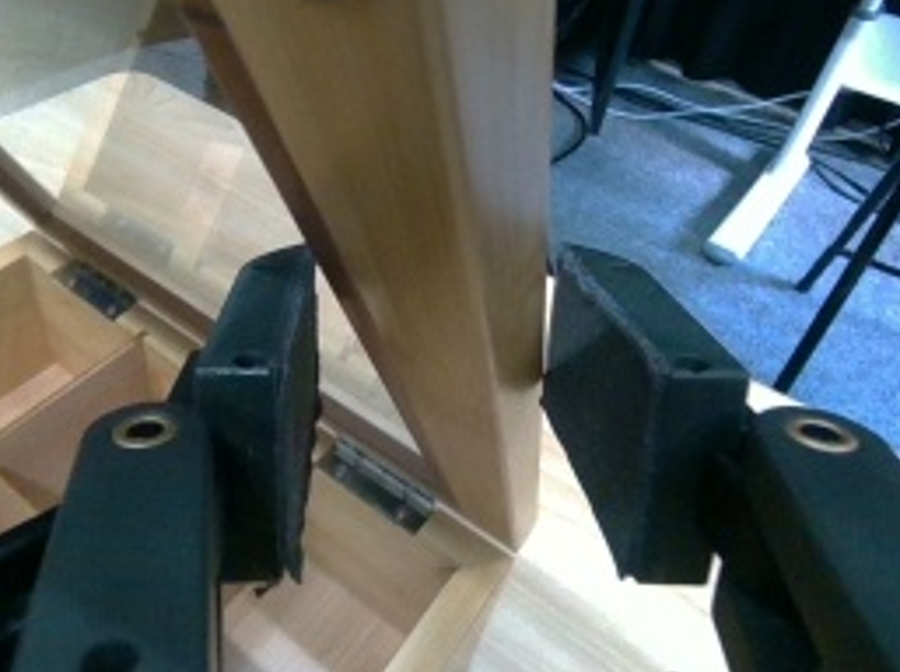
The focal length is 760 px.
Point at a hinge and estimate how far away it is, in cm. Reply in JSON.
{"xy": [372, 481], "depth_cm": 23.7}
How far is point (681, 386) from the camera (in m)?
0.072
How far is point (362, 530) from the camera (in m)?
0.243
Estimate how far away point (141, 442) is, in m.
0.067
